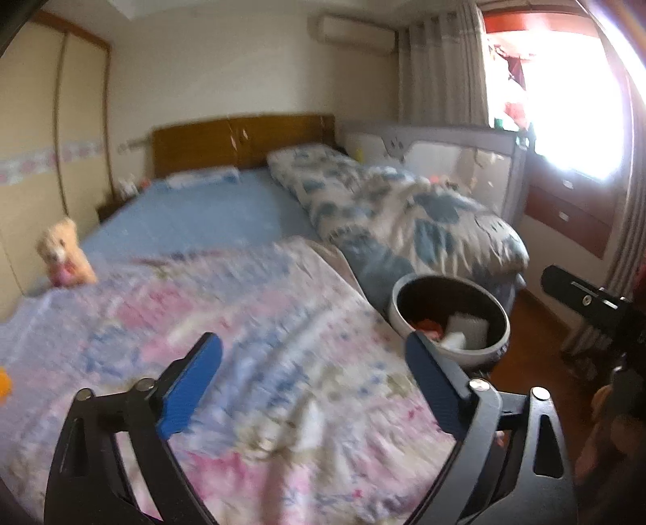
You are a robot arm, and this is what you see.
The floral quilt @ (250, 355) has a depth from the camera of 11.2 inches.
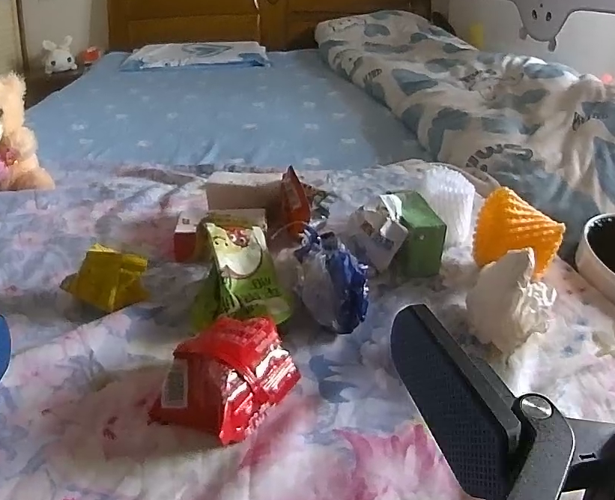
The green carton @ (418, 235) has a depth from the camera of 15.1 inches.
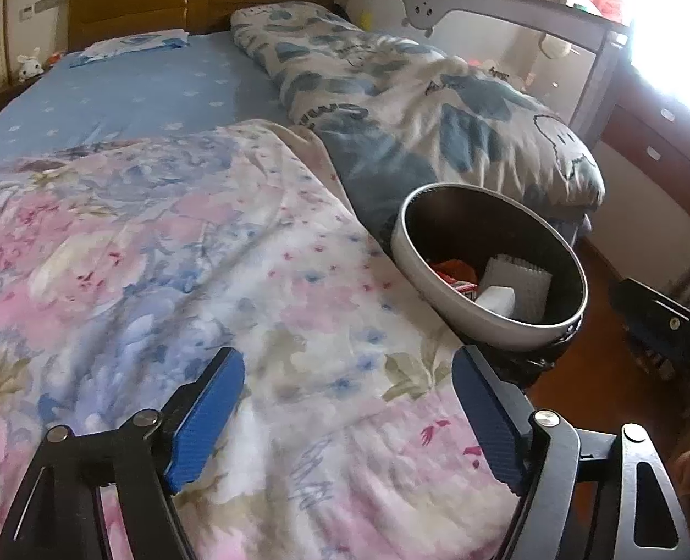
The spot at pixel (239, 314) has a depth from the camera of 8.5 inches.
